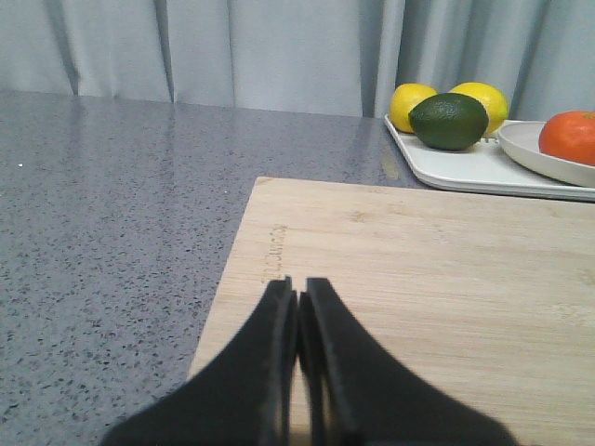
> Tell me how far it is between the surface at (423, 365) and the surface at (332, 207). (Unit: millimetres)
I get 157 millimetres.
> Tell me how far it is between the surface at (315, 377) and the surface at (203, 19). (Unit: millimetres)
I get 617 millimetres.
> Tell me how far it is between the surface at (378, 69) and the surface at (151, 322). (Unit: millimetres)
I get 541 millimetres.
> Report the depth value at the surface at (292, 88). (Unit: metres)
The depth is 0.670 metres.
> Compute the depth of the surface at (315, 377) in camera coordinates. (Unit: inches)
Roughly 3.7 inches from the viewpoint.
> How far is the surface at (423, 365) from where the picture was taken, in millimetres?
Its depth is about 195 millimetres.
